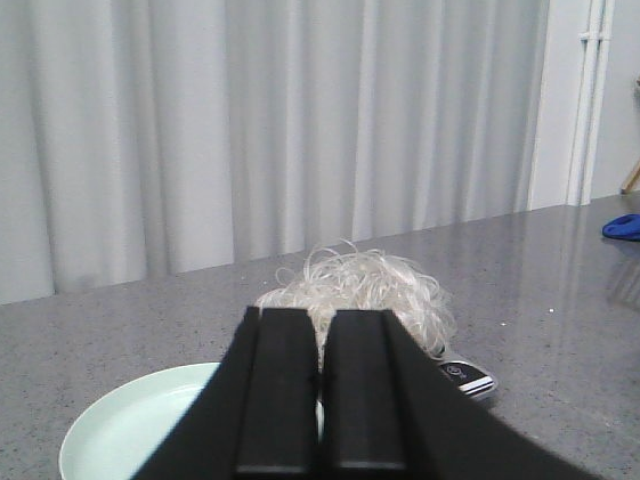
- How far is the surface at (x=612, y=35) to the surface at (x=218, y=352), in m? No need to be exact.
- ~1.06 metres
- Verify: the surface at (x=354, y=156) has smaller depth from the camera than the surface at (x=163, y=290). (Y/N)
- N
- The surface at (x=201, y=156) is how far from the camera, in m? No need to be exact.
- ~0.77 metres
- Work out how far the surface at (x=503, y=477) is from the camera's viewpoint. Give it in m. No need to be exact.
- ~0.07 metres
